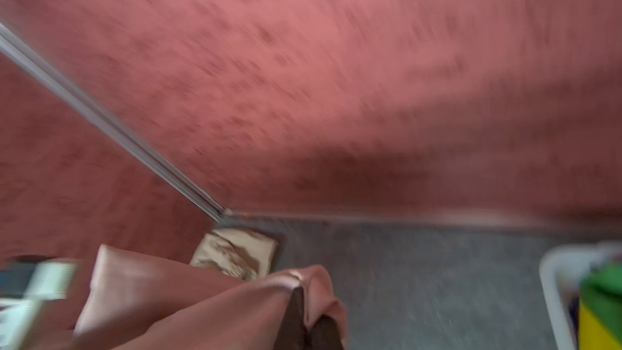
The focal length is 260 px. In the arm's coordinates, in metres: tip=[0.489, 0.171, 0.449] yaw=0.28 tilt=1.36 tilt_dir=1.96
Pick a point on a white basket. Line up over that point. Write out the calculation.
White basket: at (568, 262)
Spot straight below the gripper: below the picture
Error right in the picture ~ 0.191 m
Error up in the picture ~ 0.123 m
Picture right, in the arm's axes = (cos(yaw), sin(yaw)) = (cos(0.28), sin(0.28)) = (0.961, 0.276)
Picture up, in the arm's axes = (-sin(yaw), cos(yaw)) = (-0.276, 0.961)
Move = error right * picture right + error up * picture up = 0.191 * (0.961, 0.276) + 0.123 * (-0.276, 0.961) = (0.150, 0.171) m
Goal = tip + move = (0.489, 0.171) + (0.150, 0.171) = (0.639, 0.342) m
Length of the move = sqrt(0.150**2 + 0.171**2) = 0.227 m
Lined up already (within 0.02 m)? 0.227 >= 0.02, so no
